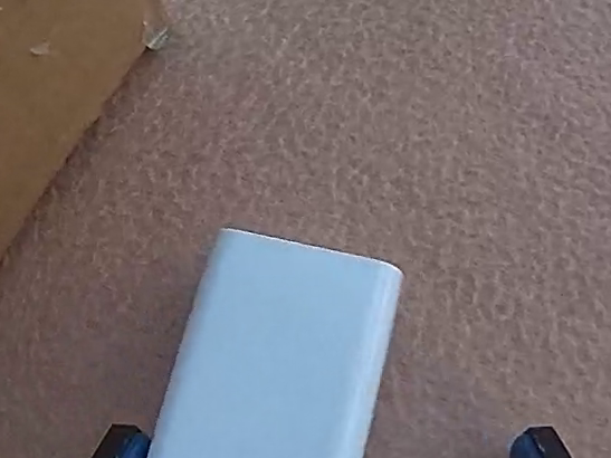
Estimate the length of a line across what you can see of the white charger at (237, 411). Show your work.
Real size ≈ 3.3 cm
Opposite edges: (167, 394), (366, 443)
Size in the image = √((366 - 167)² + (443 - 394)²) = 205 px
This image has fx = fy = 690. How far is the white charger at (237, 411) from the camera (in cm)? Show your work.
Distance = focal length × real size / size in the image = 690 × 3.3 / 205 = 11.1 cm
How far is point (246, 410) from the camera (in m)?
0.107
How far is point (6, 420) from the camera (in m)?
0.132
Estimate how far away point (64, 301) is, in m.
0.140
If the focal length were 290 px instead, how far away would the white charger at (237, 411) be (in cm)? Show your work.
Distance = focal length × real size / size in the image = 290 × 3.3 / 205 = 4.7 cm
